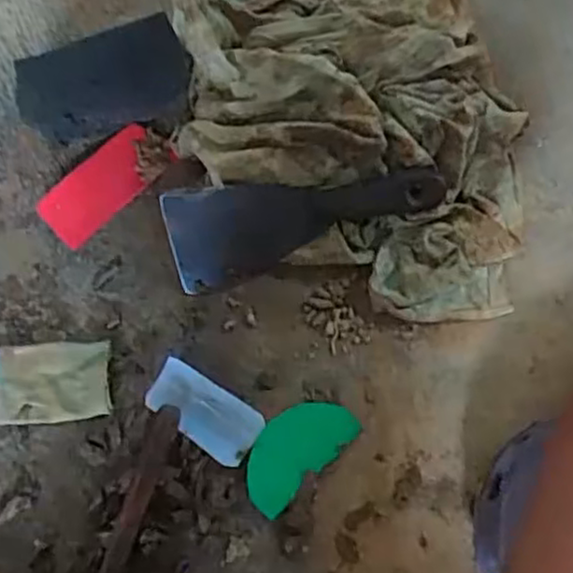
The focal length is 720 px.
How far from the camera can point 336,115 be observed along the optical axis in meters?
0.476

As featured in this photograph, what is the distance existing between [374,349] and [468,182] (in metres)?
0.137

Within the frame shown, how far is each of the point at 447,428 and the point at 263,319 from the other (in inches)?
5.53

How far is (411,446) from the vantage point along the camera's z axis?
0.476 m

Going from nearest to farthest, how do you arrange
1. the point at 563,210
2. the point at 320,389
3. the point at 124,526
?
the point at 124,526 → the point at 320,389 → the point at 563,210

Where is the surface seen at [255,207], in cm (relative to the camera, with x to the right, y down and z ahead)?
(-2.1, -5.3, 48.8)

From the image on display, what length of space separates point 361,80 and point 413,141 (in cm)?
5.4

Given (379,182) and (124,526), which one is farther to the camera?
(379,182)

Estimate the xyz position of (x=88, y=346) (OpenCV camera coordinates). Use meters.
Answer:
(-0.134, 0.041, 0.483)

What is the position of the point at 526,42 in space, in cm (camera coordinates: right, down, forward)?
(19.0, -19.3, 58.0)

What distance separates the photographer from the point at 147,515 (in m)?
0.443

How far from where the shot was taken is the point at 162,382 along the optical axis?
46.9 cm

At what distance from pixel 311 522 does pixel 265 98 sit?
10.67 inches

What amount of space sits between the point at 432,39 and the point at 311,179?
12.1 cm

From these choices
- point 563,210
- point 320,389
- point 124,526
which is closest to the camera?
point 124,526

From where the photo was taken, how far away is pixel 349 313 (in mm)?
502

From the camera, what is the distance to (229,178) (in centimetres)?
49.4

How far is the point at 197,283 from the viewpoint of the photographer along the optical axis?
19.86 inches

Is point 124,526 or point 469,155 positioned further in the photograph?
point 469,155

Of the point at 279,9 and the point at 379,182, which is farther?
the point at 279,9

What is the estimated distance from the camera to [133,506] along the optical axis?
0.445 m

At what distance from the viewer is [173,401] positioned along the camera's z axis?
0.470 metres

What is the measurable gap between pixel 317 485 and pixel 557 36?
1.300ft
